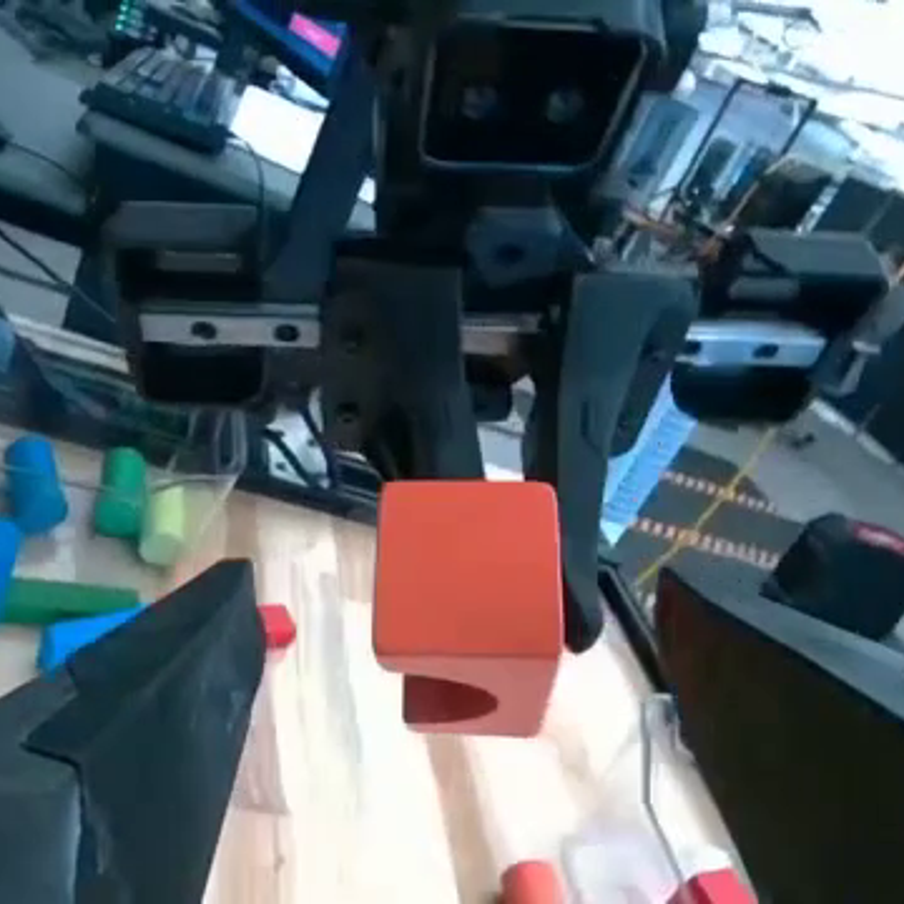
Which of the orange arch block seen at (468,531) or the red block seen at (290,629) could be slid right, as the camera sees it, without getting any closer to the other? the orange arch block
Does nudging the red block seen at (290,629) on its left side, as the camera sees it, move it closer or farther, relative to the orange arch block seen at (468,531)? closer
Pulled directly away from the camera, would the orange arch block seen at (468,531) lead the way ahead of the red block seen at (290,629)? no
